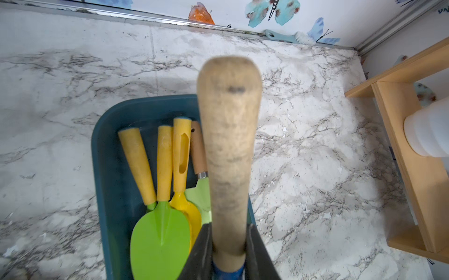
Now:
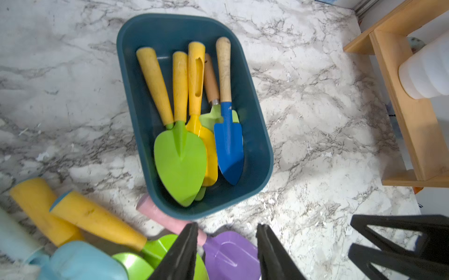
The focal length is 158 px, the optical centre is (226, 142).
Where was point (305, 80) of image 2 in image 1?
[302, 133]
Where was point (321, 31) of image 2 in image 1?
[321, 77]
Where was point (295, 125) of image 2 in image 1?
[290, 186]
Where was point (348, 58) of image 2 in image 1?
[350, 103]
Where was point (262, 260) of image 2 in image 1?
on the gripper
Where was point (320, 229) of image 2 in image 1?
out of view
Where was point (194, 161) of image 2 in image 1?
[175, 246]
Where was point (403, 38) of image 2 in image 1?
[408, 86]
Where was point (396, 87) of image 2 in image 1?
[402, 144]
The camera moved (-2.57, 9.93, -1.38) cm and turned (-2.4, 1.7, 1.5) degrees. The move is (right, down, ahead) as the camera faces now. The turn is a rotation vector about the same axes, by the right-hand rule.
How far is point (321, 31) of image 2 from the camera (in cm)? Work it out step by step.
Match in image 1: (321, 77)
Lens distortion: small, but non-square pixels can throw off triangulation
Depth ≈ 42.7 cm
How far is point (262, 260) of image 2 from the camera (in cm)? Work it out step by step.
Match in image 1: it moves with the camera, so can't triangulate
Depth ≈ 8.0 cm
